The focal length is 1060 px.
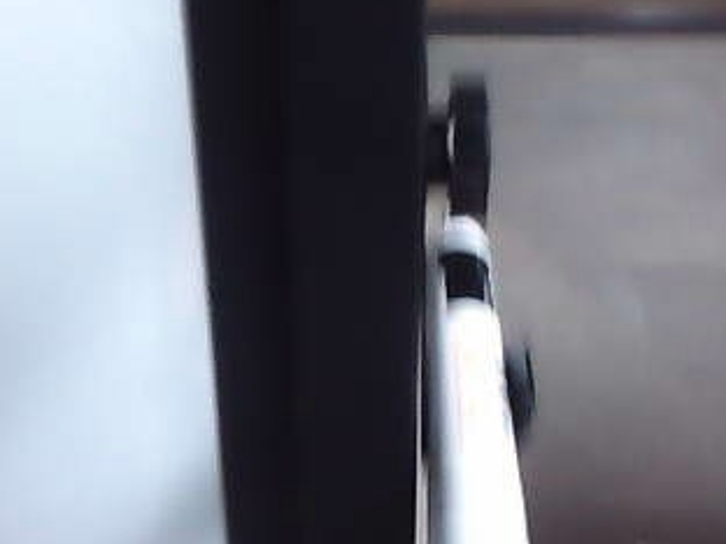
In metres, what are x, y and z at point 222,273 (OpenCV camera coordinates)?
(-0.024, 0.000, 0.179)

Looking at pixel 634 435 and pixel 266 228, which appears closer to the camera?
pixel 266 228

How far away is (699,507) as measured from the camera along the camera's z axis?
136.8cm

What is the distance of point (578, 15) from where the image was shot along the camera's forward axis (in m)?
2.543

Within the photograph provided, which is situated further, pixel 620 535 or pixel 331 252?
pixel 620 535

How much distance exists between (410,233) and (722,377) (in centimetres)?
152.0

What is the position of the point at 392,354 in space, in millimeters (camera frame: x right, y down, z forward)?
(5, 13, 174)

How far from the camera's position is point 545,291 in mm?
1767

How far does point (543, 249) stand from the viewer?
188.0cm

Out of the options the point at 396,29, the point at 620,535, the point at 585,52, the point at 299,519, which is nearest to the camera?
the point at 396,29

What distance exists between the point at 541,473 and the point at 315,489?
1.268 m

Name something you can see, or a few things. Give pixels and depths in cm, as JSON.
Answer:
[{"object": "marker pen", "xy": [468, 424], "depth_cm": 18.2}]

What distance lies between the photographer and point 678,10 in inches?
99.91

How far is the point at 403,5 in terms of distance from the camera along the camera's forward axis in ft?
0.476

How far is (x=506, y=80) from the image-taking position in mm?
2513

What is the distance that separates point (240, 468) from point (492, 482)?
2.10 inches

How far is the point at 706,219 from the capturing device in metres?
1.958

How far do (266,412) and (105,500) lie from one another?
4.8 centimetres
